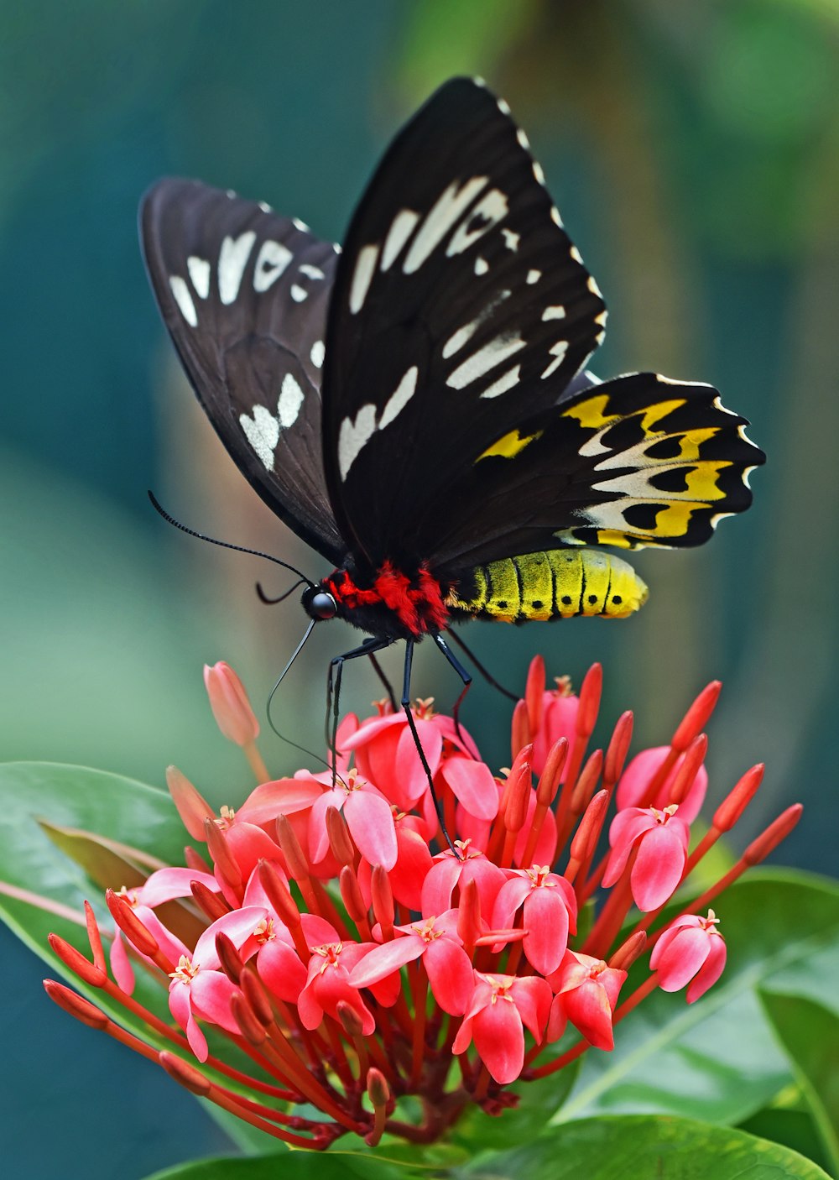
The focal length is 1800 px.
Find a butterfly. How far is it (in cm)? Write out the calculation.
Position in the image: (438, 389)
Edges: (159, 182), (646, 587)
Size in pixels = sqrt((646 - 159)^2 + (587 - 182)^2) = 633 px
Real size: about 10.3 cm
Distance from the camera = focal length * real size / size in pixels = 1800 * 10.3 / 633 = 29.3 cm
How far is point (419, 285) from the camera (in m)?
0.262
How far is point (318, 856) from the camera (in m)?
0.252
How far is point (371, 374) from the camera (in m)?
0.271
